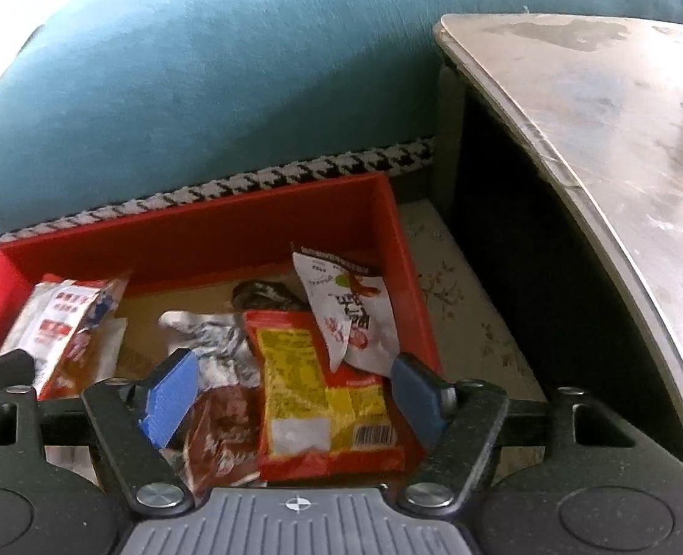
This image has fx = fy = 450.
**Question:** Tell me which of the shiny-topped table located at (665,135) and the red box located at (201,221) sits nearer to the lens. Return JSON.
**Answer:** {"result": "shiny-topped table"}

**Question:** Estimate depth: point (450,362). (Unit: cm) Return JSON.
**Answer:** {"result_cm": 26.2}

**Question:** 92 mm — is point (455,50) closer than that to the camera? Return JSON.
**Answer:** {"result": false}

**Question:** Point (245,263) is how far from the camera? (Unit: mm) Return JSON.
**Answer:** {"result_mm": 304}

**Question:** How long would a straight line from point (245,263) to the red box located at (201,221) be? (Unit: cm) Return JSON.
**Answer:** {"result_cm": 4.7}

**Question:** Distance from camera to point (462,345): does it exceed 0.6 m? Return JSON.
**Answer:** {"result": false}

